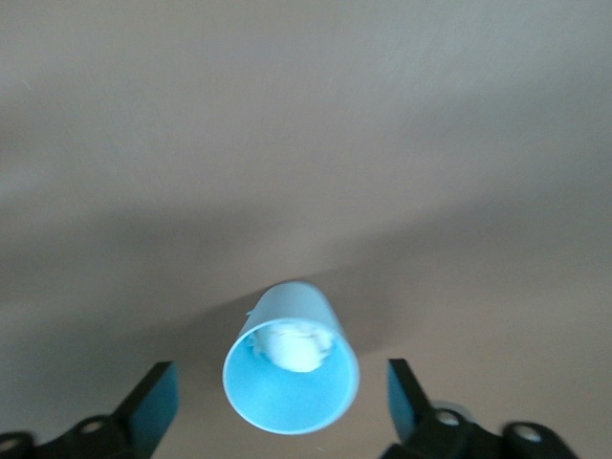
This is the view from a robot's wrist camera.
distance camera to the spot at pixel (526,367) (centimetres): 28.9
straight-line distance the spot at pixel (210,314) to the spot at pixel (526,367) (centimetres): 24.9
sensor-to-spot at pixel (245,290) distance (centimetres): 27.2
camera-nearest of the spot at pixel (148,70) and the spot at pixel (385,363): spot at pixel (148,70)
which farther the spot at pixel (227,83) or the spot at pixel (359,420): spot at pixel (359,420)
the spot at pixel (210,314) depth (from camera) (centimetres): 27.6
